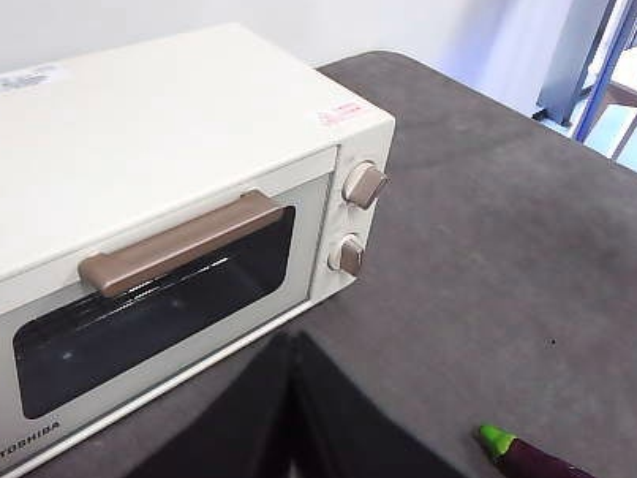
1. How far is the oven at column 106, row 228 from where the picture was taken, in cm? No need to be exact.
41
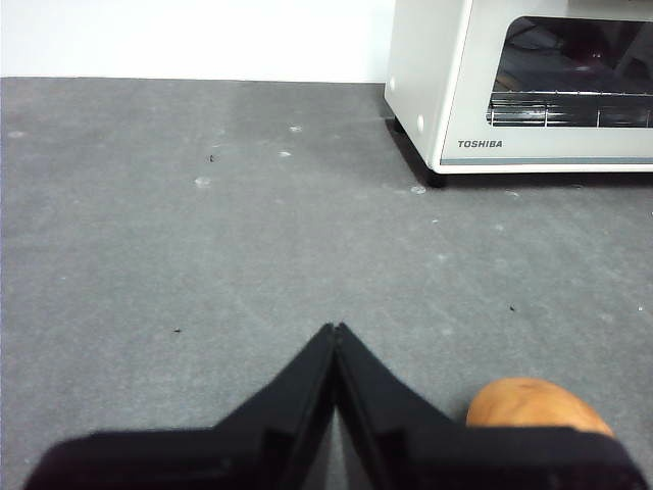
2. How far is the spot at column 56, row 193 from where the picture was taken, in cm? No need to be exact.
41
